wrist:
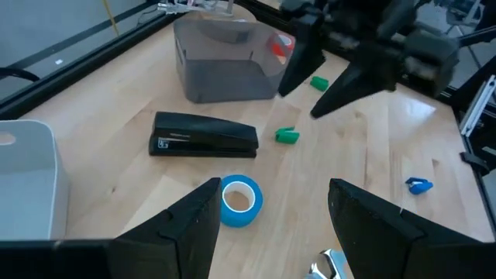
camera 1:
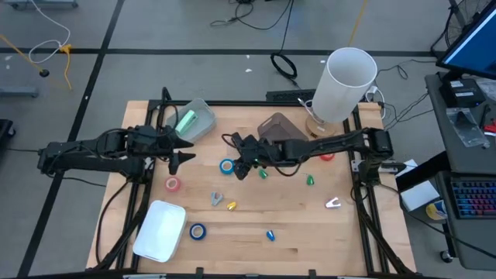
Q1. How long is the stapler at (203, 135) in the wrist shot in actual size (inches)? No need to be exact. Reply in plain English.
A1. Best guess, 6 in.

